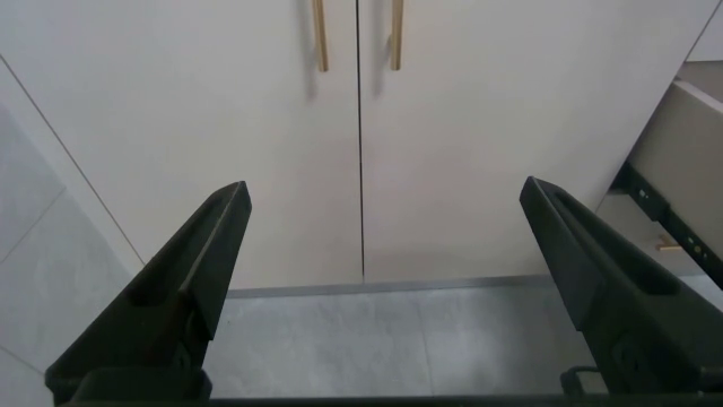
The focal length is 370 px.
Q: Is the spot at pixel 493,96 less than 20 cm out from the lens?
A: No.
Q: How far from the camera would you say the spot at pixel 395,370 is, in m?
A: 0.707
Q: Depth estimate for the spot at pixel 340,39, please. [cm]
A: 40.2
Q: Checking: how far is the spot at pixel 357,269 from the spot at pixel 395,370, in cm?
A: 21.0
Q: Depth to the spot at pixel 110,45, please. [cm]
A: 38.6
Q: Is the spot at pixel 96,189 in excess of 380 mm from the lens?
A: Yes.
